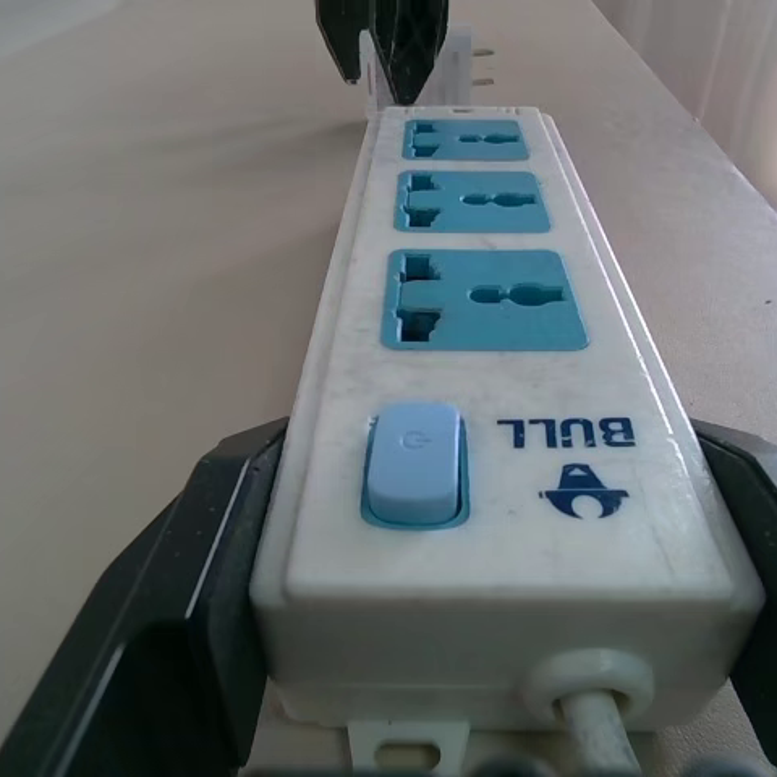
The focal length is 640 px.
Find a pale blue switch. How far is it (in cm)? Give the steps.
Pixel: (415, 463)
Endpoints: (366, 461), (465, 467)
Apparent size = sqrt((465 - 366)^2 + (467 - 461)^2) = 99 px
Physical size: about 1.2 cm
Depth = focal length * physical size / apparent size = 640 * 1.2 / 99 = 7.8 cm
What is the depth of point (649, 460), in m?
0.08
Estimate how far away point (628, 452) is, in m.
0.08
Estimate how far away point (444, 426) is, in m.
0.08
